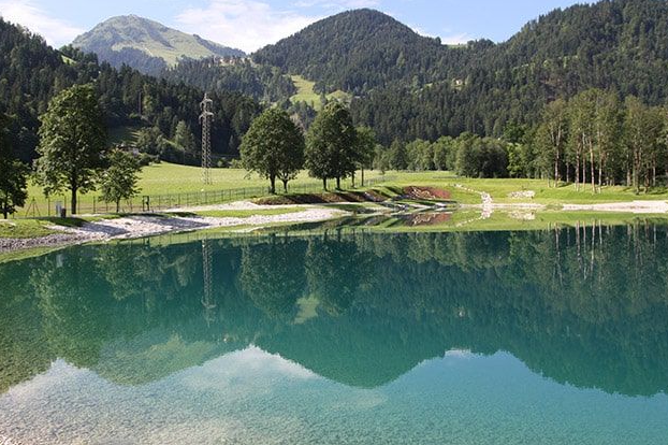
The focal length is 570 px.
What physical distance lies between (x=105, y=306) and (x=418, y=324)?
1630 cm

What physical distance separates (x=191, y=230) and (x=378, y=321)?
134ft

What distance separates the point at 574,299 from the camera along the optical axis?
30.2 metres

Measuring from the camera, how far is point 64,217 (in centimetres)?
5796

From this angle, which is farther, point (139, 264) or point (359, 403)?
point (139, 264)

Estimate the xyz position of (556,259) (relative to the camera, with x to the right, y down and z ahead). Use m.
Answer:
(16.52, 2.73, 42.76)

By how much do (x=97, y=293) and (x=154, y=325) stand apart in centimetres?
853

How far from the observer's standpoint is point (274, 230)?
63657 millimetres

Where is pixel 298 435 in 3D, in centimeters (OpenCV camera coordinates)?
(-90, 527, 1431)

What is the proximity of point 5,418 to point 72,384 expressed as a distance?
3216 mm

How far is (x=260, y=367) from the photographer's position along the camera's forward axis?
20358 mm

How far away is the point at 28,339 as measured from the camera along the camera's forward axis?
76.3 feet

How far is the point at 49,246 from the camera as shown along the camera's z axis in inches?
1968

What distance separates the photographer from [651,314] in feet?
88.6

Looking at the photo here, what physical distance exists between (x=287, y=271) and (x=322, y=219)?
3684 centimetres

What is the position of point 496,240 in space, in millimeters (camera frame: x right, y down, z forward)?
(15255, 1640, 53889)

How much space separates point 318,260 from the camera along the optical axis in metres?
43.9

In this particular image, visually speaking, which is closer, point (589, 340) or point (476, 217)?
point (589, 340)

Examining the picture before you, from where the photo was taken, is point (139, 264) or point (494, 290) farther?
point (139, 264)

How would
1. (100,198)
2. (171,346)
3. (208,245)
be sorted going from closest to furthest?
1. (171,346)
2. (208,245)
3. (100,198)

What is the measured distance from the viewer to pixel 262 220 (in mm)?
72069

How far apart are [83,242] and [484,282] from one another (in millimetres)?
37742

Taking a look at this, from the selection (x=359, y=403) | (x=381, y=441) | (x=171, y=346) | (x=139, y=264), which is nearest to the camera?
(x=381, y=441)
